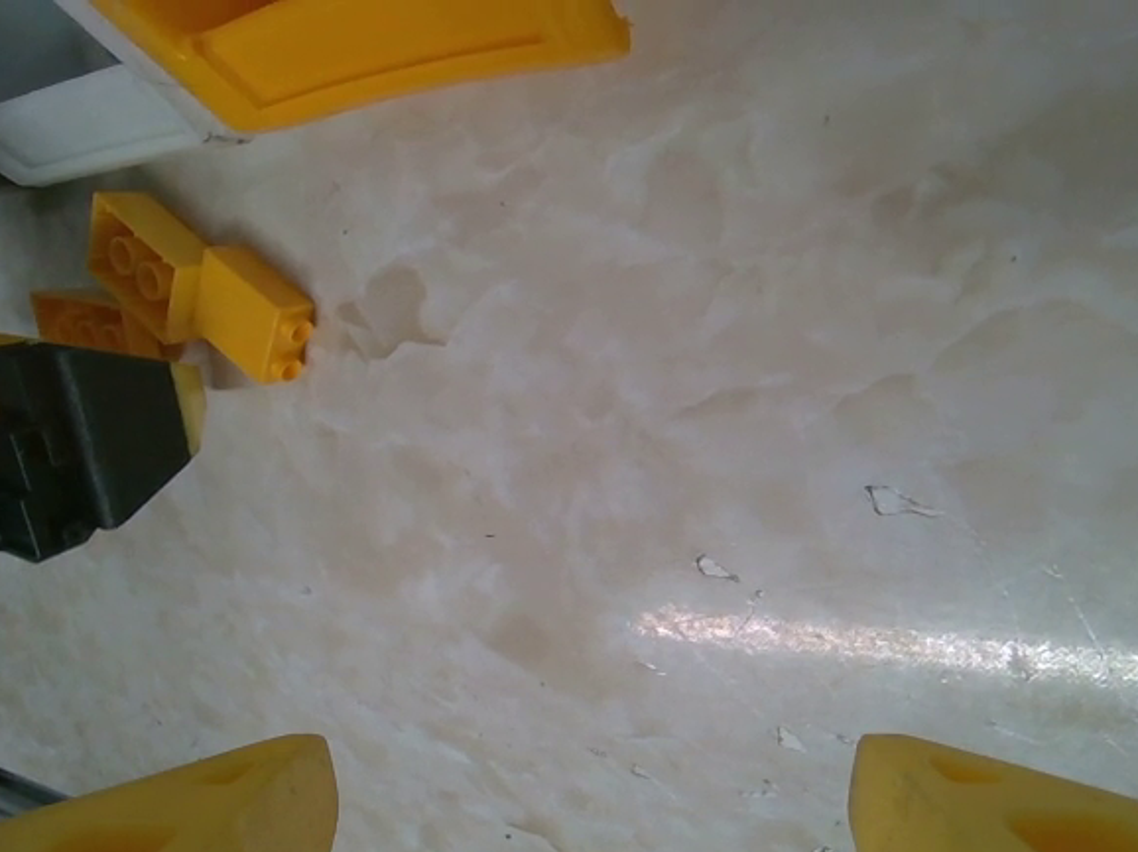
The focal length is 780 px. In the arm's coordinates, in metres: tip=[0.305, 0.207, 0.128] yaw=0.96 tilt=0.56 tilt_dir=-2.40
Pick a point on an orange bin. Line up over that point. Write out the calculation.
Orange bin: at (270, 63)
Going straight down, the gripper lands at: (845, 489)
Gap right in the picture ~ -0.133 m
Gap up in the picture ~ 0.098 m
Picture right, in the arm's axes = (cos(yaw), sin(yaw)) = (cos(0.96), sin(0.96)) = (0.574, 0.819)
Picture up, in the arm's axes = (-sin(yaw), cos(yaw)) = (-0.819, 0.574)
Move = gap right * picture right + gap up * picture up = -0.133 * (0.574, 0.819) + 0.098 * (-0.819, 0.574) = (-0.157, -0.053) m
Target = tip + move = (0.305, 0.207) + (-0.157, -0.053) = (0.148, 0.154) m
Length of the move = sqrt((-0.157)**2 + (-0.053)**2) = 0.166 m
Lined up already (within 0.02 m)? 0.166 >= 0.02, so no
